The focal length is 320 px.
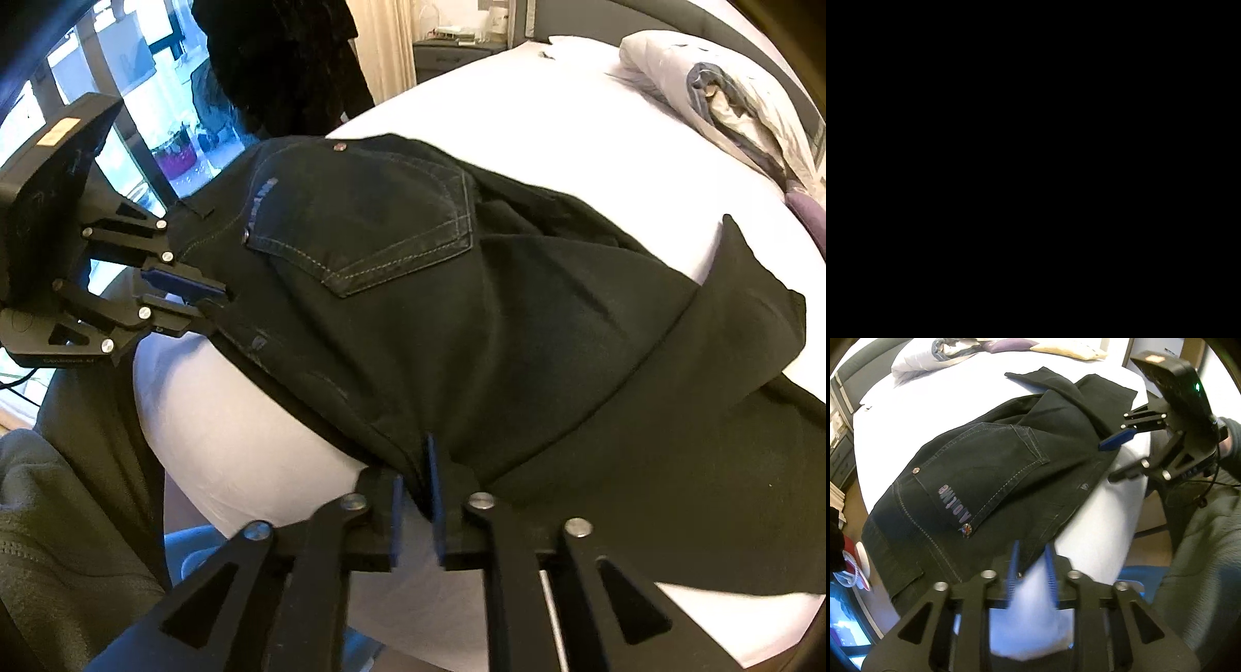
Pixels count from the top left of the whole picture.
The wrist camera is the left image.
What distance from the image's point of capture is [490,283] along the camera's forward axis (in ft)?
0.535

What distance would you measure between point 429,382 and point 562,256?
0.349 ft

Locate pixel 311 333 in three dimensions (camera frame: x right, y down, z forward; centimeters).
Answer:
(-5.1, -1.4, 15.9)

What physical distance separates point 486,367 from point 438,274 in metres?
0.055

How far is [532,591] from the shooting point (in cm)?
4.9

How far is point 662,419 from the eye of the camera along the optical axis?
0.132 metres

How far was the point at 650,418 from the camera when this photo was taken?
13.4 cm

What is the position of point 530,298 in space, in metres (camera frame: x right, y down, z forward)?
(0.064, -0.032, 0.158)

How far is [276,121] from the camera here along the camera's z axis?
2.383 feet

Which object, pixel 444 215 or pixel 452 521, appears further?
pixel 444 215

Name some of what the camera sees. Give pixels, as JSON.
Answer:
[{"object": "rumpled duvet", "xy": [723, 99]}]

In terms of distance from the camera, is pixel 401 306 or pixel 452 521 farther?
pixel 401 306

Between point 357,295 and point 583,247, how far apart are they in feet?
0.446

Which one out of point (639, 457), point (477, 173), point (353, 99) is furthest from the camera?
point (353, 99)

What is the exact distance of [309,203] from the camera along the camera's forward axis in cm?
17.1

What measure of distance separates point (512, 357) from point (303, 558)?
12.5 centimetres

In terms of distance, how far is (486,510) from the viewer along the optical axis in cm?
7.7

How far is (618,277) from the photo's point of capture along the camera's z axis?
0.156m
